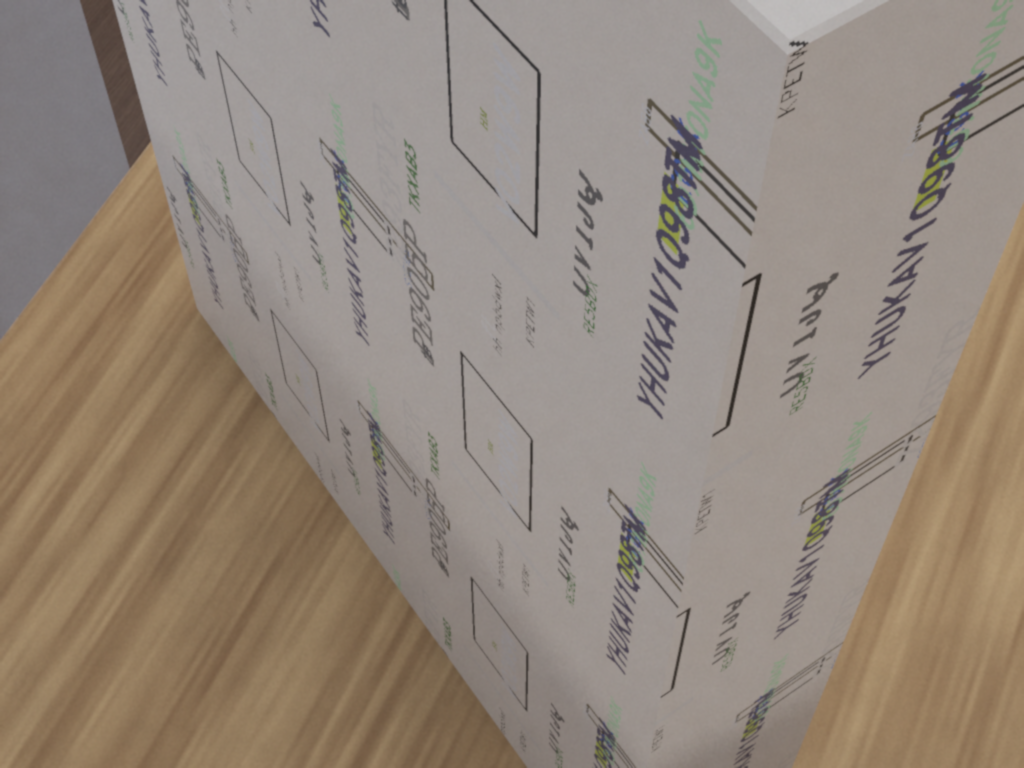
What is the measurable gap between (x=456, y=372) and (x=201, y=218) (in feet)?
0.468

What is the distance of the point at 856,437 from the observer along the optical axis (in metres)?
0.244

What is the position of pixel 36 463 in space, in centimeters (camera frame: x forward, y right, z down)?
(44.8, -13.0, 2.2)

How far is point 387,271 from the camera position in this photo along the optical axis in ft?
0.969

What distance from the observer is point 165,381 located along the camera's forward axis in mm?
463

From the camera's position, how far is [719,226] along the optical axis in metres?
0.180

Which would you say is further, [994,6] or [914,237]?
[914,237]

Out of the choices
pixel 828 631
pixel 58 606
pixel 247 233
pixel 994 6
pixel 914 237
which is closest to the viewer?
pixel 994 6

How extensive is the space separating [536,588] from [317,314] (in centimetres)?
8.3

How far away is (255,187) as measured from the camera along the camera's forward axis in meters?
0.347

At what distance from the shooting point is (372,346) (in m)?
0.330

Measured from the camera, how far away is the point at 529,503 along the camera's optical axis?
291 millimetres

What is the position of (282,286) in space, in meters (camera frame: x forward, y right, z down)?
(0.371, -0.052, -0.022)

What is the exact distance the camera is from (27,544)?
1.425 feet

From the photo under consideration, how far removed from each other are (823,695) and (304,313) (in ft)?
0.533

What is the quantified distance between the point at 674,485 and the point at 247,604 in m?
0.221

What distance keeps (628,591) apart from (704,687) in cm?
3.6

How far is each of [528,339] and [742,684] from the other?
9.5 centimetres

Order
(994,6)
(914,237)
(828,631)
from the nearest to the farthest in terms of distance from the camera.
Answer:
(994,6), (914,237), (828,631)

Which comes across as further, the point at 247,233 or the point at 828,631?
the point at 247,233

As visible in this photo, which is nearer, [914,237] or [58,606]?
[914,237]

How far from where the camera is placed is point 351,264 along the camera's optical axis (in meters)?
0.313

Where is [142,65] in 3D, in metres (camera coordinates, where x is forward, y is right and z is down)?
(0.381, -0.086, -0.074)
